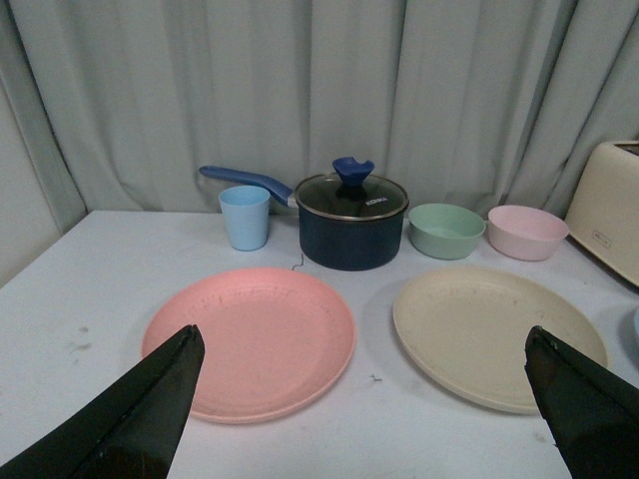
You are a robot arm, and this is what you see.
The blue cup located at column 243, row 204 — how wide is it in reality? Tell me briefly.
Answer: About 6.5 centimeters.
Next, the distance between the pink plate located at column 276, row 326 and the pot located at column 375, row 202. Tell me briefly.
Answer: Approximately 22.4 centimeters.
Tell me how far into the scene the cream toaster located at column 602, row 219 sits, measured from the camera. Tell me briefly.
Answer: About 59.6 centimeters from the camera.
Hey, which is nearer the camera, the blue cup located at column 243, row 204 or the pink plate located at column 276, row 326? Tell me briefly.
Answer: Looks like the pink plate.
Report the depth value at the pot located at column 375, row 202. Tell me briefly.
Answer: 56.3 centimeters.
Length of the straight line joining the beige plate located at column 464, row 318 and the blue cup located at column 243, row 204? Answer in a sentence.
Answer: I'd say 36.8 centimeters.
